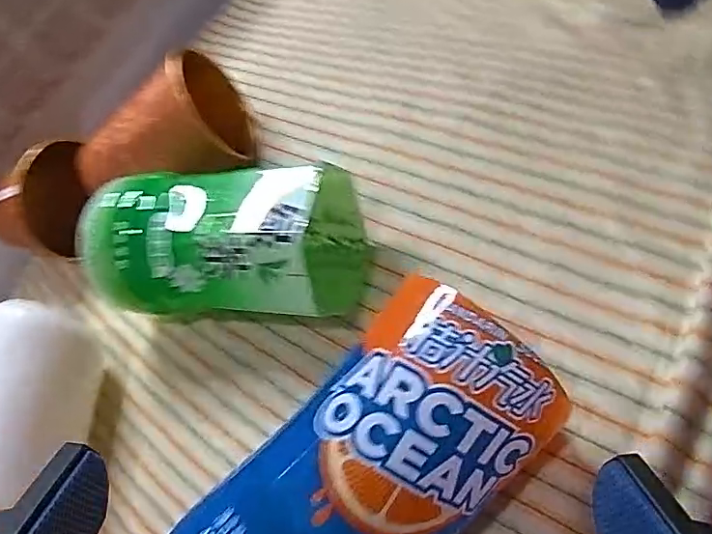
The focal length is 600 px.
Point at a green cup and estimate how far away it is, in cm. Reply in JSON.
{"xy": [224, 242], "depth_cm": 21.2}
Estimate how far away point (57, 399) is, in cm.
23.5
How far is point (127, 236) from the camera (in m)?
0.231
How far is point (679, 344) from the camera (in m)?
0.177
